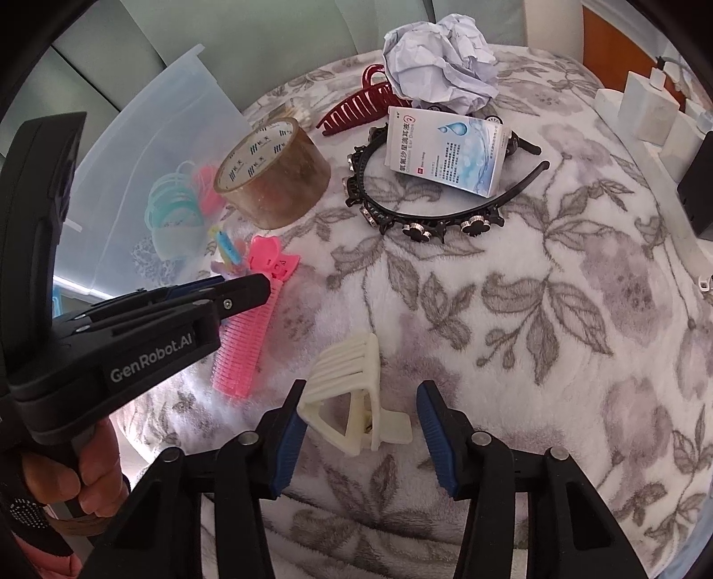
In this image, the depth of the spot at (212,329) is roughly 8.5 centimeters.
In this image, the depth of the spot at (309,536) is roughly 10.2 centimeters.
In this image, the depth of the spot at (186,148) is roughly 19.1 centimeters.
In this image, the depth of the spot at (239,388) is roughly 15.5 centimeters.
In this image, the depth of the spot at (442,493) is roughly 10.8 centimeters.
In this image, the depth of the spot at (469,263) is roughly 14.0 centimeters.
